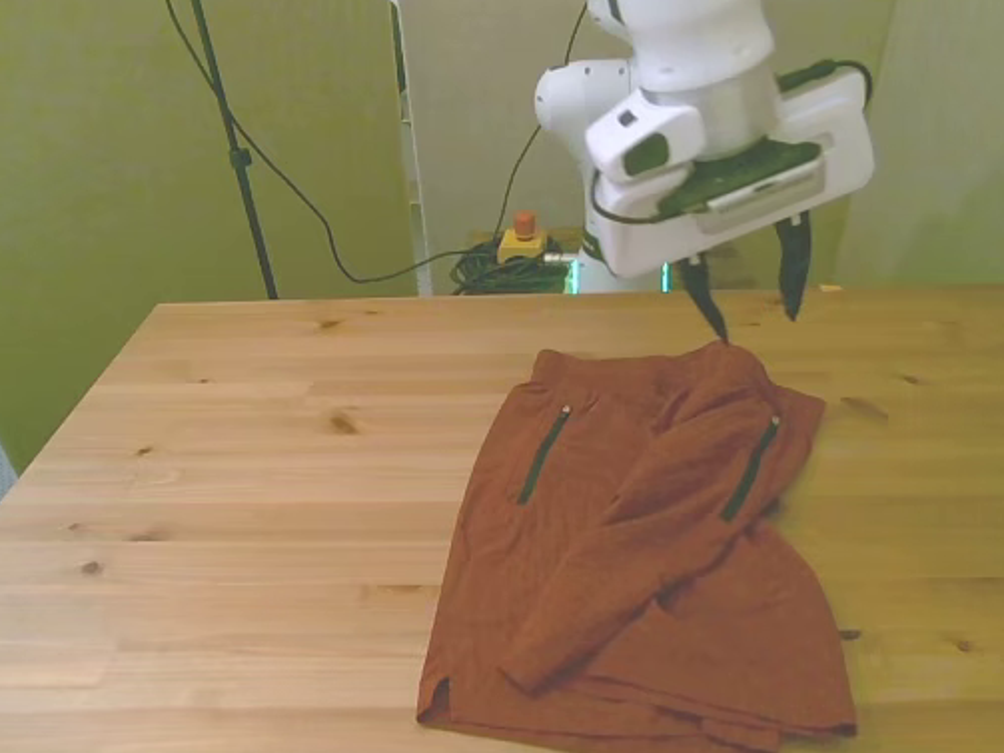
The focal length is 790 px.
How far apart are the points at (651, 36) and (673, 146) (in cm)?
6.8
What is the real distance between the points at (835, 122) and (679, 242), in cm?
12.5
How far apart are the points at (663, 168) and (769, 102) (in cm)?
7.5
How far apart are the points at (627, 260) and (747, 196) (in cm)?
9.2
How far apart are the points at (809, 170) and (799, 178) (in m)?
0.008
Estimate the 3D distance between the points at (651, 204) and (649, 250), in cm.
3.3
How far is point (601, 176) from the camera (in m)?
0.509
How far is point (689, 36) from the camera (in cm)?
45.9
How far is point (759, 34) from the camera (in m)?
0.478
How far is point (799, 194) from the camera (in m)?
0.544
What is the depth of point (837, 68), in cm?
51.3
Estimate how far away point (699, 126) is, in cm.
48.7
